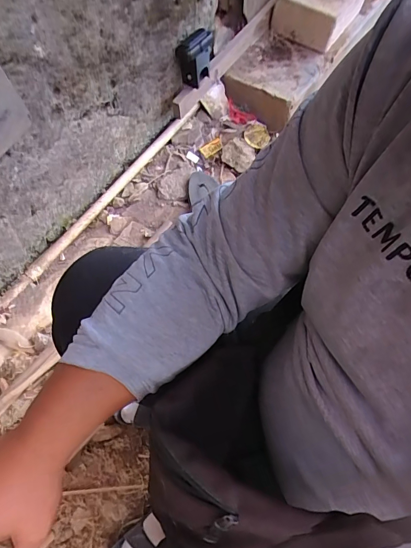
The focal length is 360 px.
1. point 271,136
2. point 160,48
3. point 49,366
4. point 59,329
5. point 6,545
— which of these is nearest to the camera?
point 6,545

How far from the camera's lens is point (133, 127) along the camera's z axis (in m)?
1.006

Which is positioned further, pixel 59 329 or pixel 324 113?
pixel 59 329

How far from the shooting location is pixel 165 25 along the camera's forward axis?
3.250 feet

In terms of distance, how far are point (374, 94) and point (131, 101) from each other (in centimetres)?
86.2

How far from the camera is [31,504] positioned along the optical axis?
0.285 meters

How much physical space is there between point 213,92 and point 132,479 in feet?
3.559

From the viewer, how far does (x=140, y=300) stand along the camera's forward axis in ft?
1.049

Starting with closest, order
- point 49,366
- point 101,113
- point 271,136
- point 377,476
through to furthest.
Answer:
1. point 377,476
2. point 49,366
3. point 101,113
4. point 271,136

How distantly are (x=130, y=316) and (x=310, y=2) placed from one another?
132.6 centimetres

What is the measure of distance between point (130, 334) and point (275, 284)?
0.446ft

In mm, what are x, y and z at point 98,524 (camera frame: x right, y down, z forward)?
(-197, 461, 618)

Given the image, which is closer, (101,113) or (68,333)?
(68,333)

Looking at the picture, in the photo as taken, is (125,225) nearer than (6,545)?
No

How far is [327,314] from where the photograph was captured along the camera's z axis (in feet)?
0.877

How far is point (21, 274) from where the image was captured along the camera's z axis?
0.855 meters

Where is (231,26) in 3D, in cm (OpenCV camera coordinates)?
(8.7, -82.6, 131.4)

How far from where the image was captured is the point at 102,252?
44.6 cm

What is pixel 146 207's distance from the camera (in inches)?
38.92

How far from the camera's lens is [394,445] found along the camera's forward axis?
230mm

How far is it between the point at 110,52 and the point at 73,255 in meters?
0.466

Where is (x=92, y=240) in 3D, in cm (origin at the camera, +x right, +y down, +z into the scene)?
(-28.9, -8.1, 93.2)

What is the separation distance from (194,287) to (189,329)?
1.53 inches
